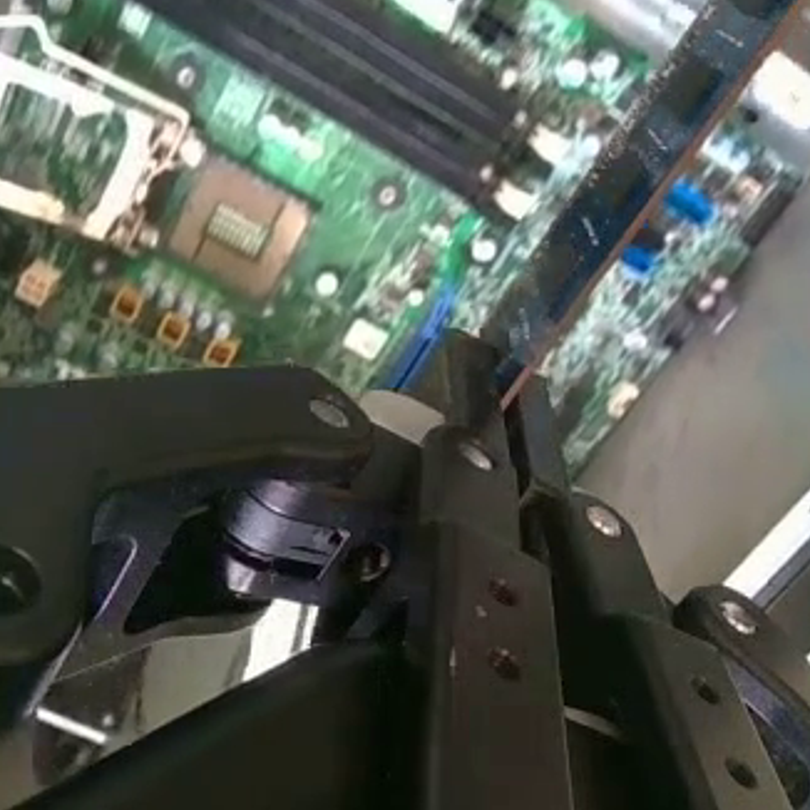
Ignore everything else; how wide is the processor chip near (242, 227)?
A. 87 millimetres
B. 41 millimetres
B

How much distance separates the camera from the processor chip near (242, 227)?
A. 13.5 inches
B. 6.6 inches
A

